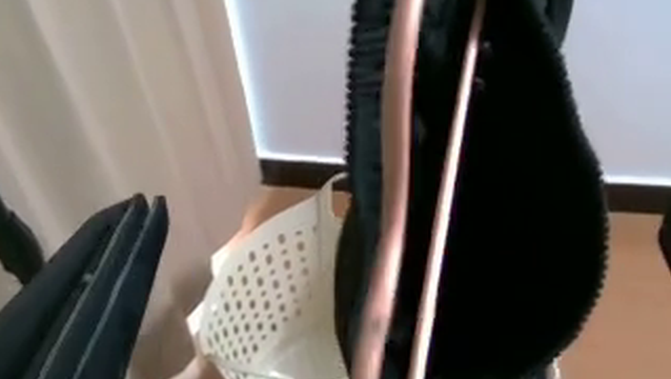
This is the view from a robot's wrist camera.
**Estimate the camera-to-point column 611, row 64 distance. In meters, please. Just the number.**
1.40

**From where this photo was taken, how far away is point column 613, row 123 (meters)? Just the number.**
1.49

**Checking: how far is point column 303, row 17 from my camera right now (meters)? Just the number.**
1.57

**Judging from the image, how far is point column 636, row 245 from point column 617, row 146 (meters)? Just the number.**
0.24

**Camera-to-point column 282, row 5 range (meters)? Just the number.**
1.56

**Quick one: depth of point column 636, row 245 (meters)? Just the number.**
1.56

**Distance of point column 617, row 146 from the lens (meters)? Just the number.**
1.52

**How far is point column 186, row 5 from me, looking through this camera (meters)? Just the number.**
1.41

